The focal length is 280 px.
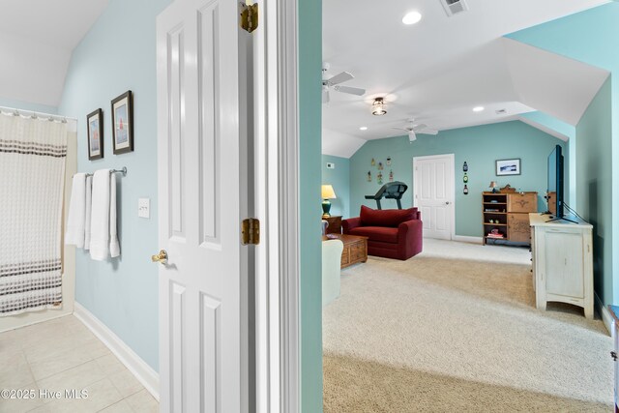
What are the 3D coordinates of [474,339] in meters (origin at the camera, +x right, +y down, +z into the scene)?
(1.28, 1.03, 2.15)

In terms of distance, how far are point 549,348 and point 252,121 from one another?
259 centimetres

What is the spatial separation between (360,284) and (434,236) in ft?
14.8

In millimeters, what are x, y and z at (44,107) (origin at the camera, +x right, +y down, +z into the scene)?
(-3003, -1120, 3154)

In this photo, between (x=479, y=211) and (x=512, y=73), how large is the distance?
3827 millimetres

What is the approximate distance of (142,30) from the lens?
1.65 m

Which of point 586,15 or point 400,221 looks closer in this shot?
point 586,15

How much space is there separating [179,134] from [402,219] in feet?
15.0

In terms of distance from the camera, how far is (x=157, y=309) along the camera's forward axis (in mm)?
1578

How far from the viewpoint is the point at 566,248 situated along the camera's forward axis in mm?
2537

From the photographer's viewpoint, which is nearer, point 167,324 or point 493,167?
point 167,324

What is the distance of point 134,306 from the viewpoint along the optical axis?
1.79 metres

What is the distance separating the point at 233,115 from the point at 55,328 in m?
2.83

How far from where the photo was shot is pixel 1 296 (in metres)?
2.30

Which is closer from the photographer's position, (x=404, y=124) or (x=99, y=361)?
(x=99, y=361)

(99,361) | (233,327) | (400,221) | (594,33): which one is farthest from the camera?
(400,221)

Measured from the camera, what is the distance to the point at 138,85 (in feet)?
5.51

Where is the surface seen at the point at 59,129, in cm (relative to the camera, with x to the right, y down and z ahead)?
(-230, -71, 255)

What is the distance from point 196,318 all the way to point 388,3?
2663mm

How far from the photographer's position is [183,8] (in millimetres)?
1194

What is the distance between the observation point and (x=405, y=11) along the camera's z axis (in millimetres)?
2381

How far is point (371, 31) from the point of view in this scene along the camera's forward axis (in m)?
2.70

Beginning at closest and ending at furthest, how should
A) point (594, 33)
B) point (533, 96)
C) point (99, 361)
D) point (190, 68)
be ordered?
point (190, 68)
point (99, 361)
point (594, 33)
point (533, 96)
